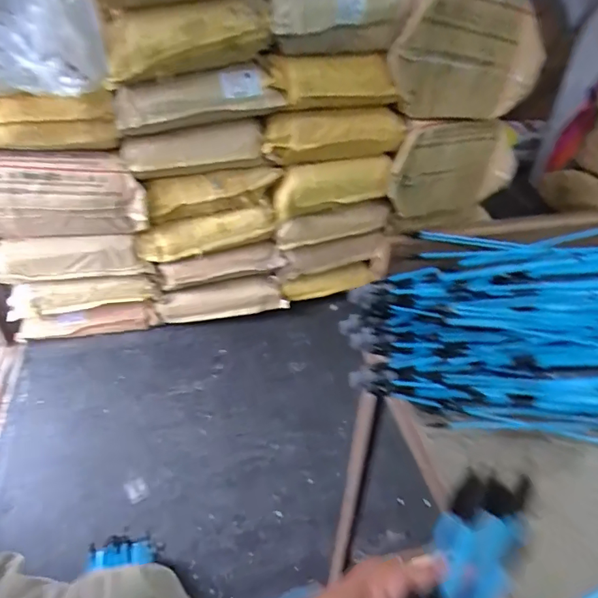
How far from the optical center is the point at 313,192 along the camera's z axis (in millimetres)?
1407

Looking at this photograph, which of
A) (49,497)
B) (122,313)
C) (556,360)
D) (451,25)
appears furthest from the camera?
(122,313)

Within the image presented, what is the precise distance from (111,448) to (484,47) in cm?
152.4

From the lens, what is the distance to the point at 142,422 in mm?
1296

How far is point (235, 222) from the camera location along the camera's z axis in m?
1.39

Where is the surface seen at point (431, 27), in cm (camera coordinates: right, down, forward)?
(33.9, -69.7, 118.7)

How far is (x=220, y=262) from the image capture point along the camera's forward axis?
1450 millimetres

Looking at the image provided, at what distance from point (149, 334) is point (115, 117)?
0.68 meters

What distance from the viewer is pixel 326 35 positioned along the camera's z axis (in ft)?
3.56

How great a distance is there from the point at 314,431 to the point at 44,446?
27.45 inches

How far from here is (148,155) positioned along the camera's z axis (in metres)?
1.25

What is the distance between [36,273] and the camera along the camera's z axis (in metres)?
1.29

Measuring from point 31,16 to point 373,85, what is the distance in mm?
849

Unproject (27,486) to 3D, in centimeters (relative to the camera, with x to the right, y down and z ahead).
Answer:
(-63.1, 43.4, 107.4)

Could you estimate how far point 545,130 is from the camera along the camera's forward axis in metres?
2.23

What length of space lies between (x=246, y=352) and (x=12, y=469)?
2.186 feet

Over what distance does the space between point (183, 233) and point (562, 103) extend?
5.837 ft

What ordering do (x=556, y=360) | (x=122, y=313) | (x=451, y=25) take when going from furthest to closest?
1. (x=122, y=313)
2. (x=451, y=25)
3. (x=556, y=360)

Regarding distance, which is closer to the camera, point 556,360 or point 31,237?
point 556,360

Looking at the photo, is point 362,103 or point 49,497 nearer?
point 49,497

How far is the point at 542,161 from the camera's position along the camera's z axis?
7.247ft

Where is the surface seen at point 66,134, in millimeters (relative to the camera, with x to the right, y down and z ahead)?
(-563, -400, 1122)

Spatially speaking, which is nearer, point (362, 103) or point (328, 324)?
point (362, 103)
